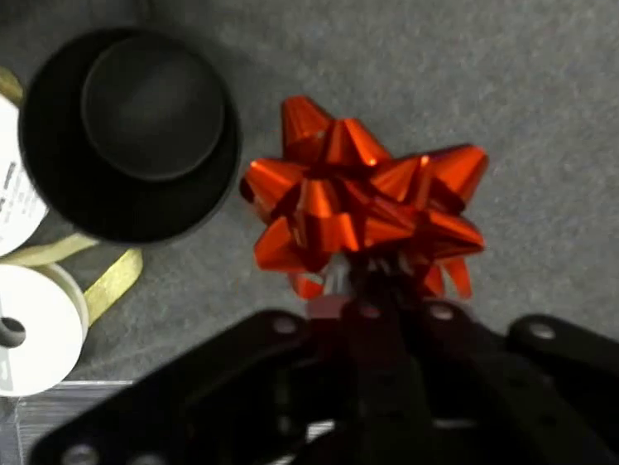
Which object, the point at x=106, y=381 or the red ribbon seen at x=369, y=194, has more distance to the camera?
The point at x=106, y=381
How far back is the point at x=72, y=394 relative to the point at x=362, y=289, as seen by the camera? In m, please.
0.225 m
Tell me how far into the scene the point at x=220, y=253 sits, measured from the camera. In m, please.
0.347 m
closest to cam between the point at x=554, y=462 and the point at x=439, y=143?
The point at x=554, y=462
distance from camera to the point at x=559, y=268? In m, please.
0.376 m
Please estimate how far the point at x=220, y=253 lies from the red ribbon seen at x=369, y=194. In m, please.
0.207 m
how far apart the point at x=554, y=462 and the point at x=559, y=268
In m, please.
0.318 m
